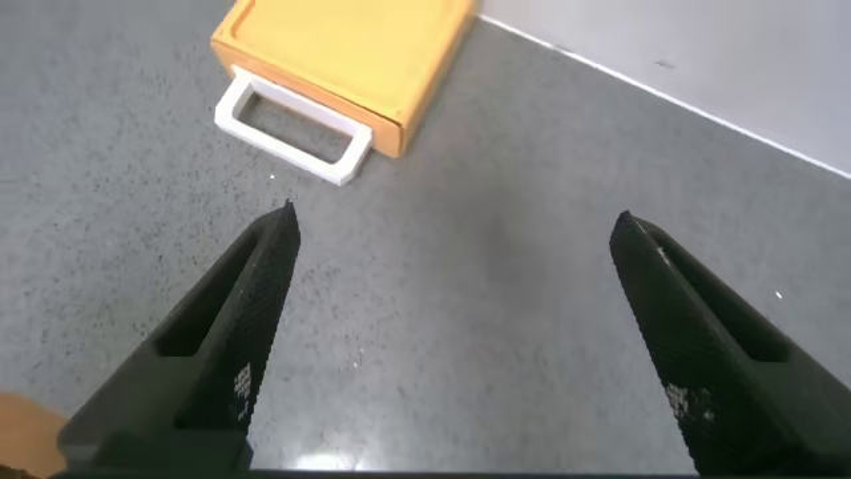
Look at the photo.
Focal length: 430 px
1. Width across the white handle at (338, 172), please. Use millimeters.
Around 61 mm, I'd say.
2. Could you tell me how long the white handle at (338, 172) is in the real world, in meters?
Somewhere around 0.147 m.
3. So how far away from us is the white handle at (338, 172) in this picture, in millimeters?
It's 400 mm away.
